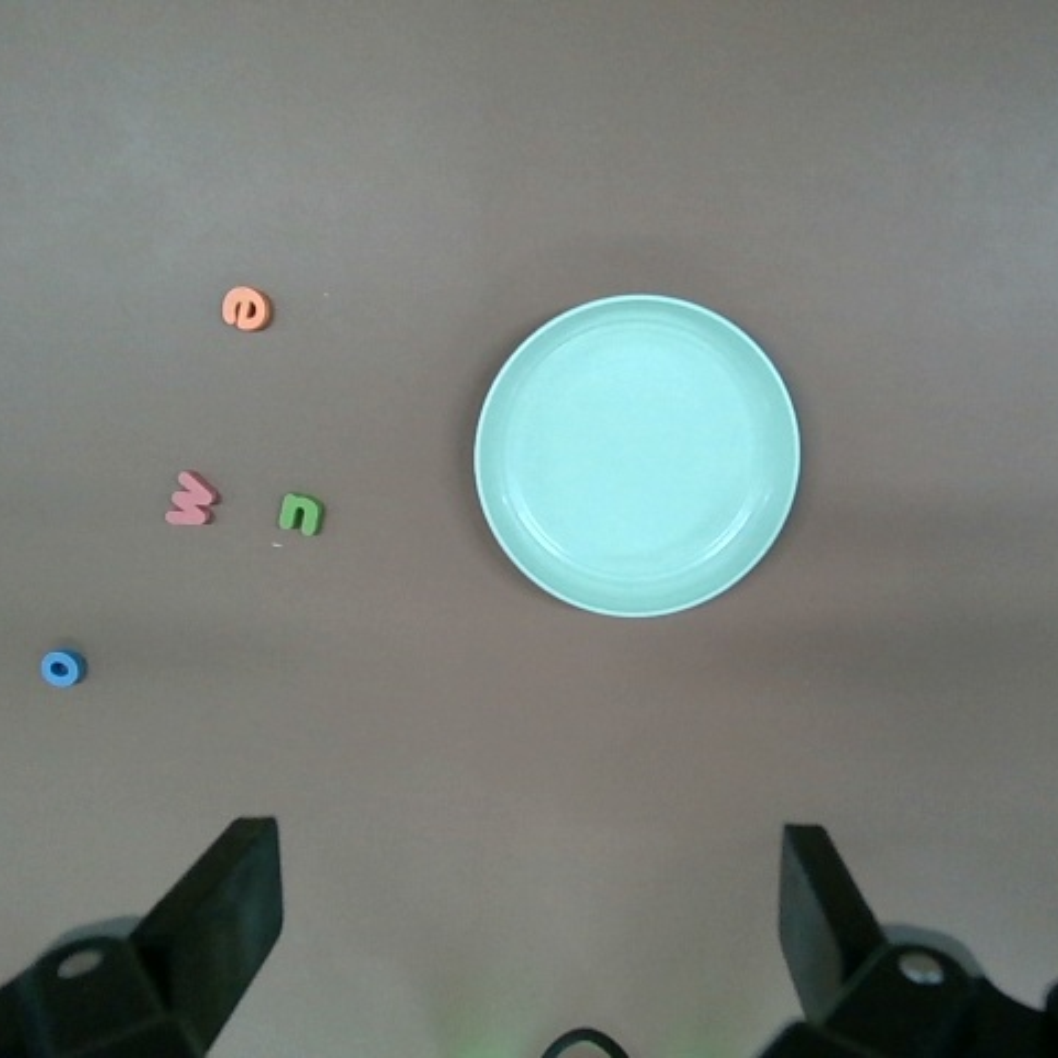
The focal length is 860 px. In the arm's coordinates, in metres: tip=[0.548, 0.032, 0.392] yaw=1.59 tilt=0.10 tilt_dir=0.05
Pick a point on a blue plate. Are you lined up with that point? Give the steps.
Blue plate: at (640, 430)
Spot straight below the gripper: (568, 492)
Gap right in the picture ≈ 0.046 m
Gap up in the picture ≈ 0.038 m
Picture right, in the arm's axes = (cos(yaw), sin(yaw)) = (cos(1.59), sin(1.59)) = (-0.019, 1.000)
Picture up, in the arm's axes = (-sin(yaw), cos(yaw)) = (-1.000, -0.019)
Move = gap right × picture right + gap up × picture up = 0.046 × (-0.019, 1.000) + 0.038 × (-1.000, -0.019) = (-0.039, 0.045) m
Target = tip + move = (0.548, 0.032) + (-0.039, 0.045) = (0.509, 0.077) m
Distance to move = √((-0.039)² + 0.045²) = 0.060 m
Lined up (within 0.02 m)? 0.060 ≥ 0.02, so no
